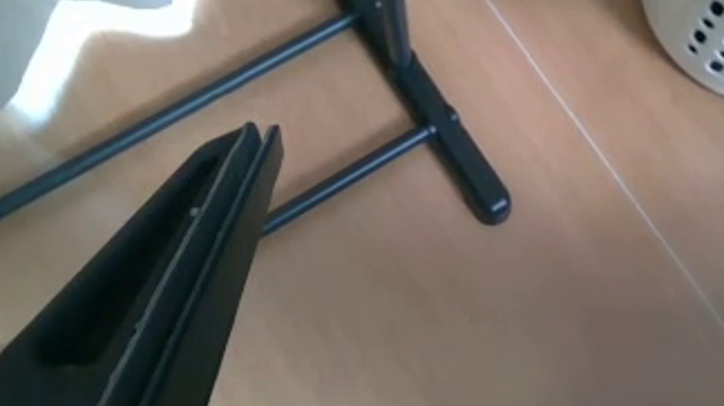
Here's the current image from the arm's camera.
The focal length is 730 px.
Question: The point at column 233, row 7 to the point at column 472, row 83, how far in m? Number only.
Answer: 0.297

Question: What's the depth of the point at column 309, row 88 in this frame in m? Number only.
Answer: 0.852

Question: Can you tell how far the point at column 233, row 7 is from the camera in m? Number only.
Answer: 0.892

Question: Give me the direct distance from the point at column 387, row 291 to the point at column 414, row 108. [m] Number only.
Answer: 0.203

